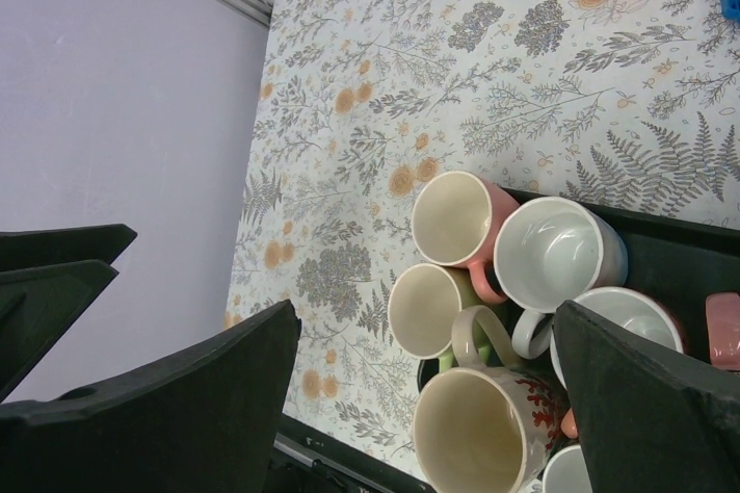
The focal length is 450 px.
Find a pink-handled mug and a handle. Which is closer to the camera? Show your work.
Pink-handled mug: pixel (464, 207), depth ≈ 43.1 cm
Handle: pixel (528, 343), depth ≈ 34.8 cm
Comparison: 34.8 < 43.1
Answer: handle
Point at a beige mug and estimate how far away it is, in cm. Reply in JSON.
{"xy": [489, 413], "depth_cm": 35.6}
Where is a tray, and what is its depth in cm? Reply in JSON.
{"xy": [693, 260], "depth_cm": 35.4}
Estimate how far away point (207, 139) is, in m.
0.80
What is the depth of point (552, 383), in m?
0.36
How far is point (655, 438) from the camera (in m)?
0.08
